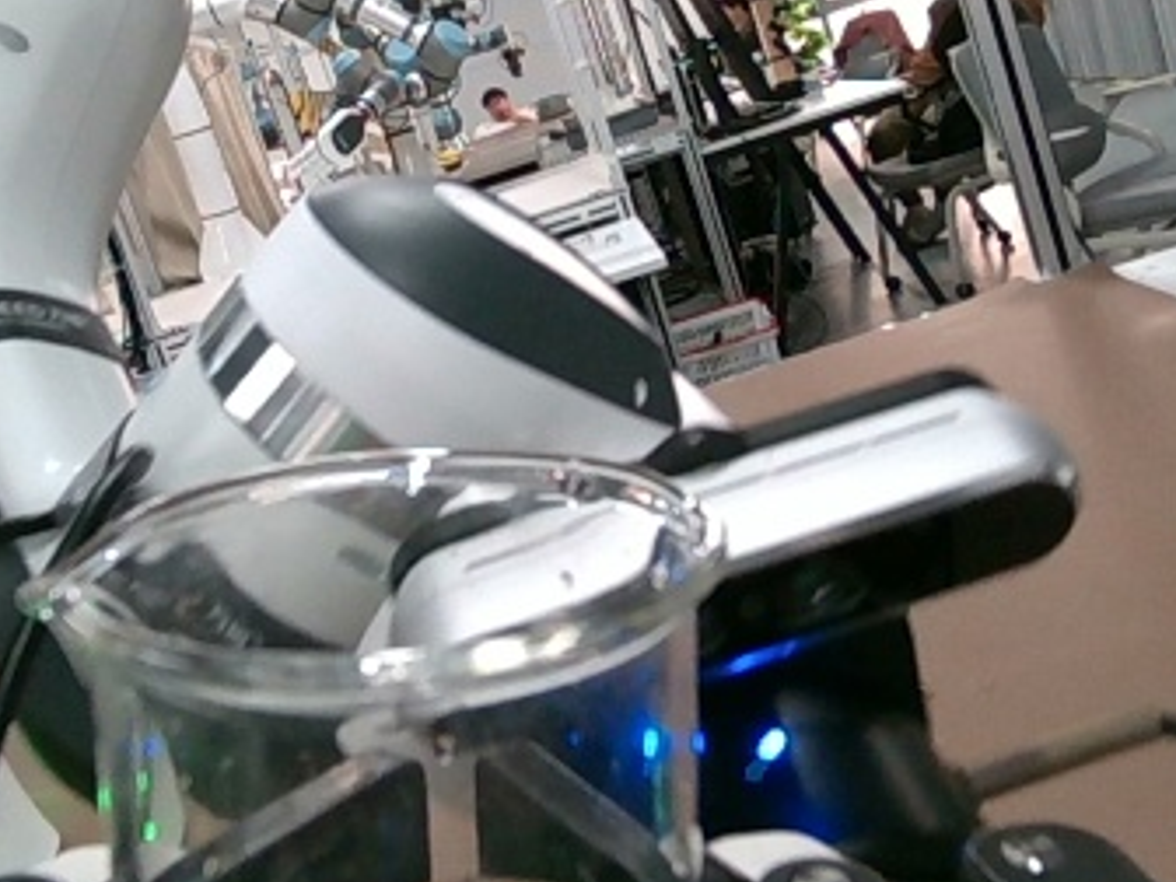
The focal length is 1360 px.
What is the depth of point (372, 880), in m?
0.100
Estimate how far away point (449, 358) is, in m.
0.316
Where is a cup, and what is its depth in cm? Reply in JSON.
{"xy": [393, 680], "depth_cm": 9.9}
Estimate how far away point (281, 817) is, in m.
0.101
